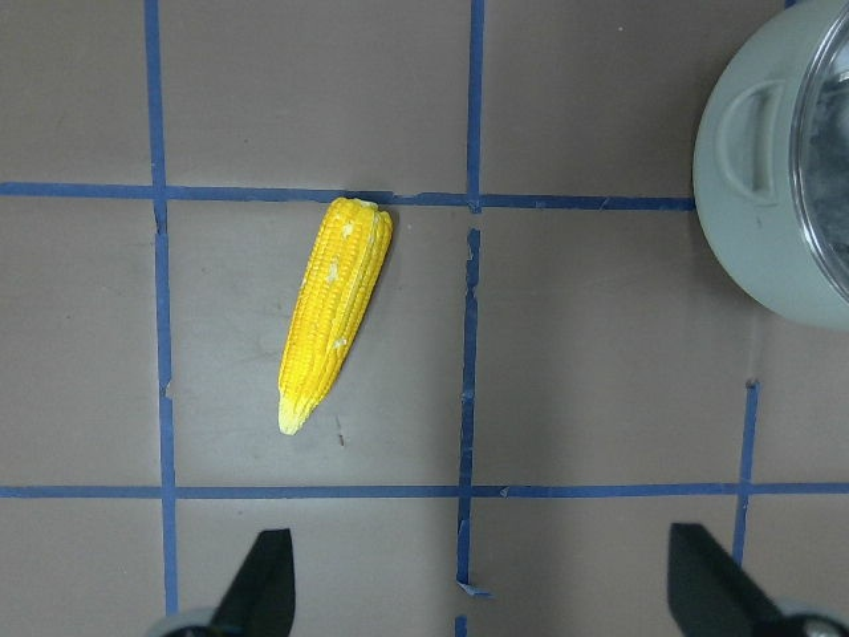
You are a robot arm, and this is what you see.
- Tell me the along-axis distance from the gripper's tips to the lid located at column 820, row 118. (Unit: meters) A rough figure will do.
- 0.22 meters
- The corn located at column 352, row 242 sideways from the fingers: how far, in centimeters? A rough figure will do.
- 7 centimeters left
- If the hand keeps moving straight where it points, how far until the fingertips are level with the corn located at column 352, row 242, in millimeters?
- 289 millimeters
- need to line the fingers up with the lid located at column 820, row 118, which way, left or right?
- Right
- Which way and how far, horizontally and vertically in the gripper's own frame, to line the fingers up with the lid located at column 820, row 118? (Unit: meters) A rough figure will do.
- 0.22 meters right, then 0.15 meters up
